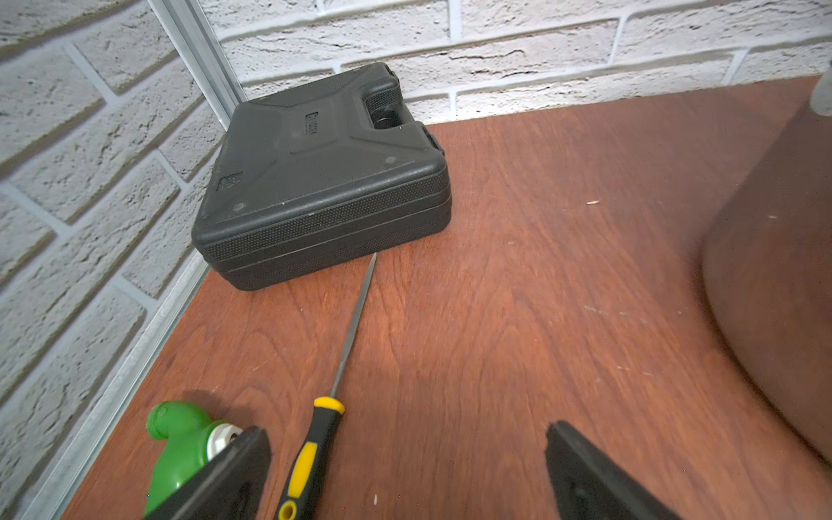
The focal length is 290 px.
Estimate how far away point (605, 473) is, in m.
0.070
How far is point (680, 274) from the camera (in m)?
0.192
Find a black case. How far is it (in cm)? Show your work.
Pixel: (330, 183)
Opposite edges: (198, 212), (433, 137)
Size in pixels = sqrt((433 - 198)**2 + (212 - 137)**2) = 247 px
True size ~ 18.1 cm
Distance from the camera = focal length * true size / size in pixels = 290 * 18.1 / 247 = 21.3 cm
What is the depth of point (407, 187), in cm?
20.1
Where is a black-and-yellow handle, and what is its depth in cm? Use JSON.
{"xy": [301, 490], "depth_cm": 14.1}
